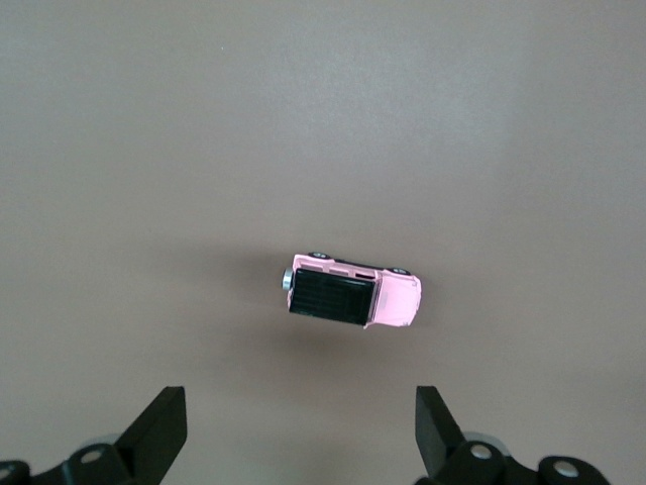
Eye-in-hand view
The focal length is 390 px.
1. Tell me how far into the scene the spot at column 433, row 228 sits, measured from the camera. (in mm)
378 mm
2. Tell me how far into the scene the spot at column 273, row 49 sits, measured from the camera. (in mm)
350 mm
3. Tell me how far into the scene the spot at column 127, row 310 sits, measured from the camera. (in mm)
404 mm
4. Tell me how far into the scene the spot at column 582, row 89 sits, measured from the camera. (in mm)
348 mm
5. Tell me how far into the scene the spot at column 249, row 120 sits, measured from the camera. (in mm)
363 mm
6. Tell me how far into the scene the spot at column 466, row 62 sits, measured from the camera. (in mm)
346 mm
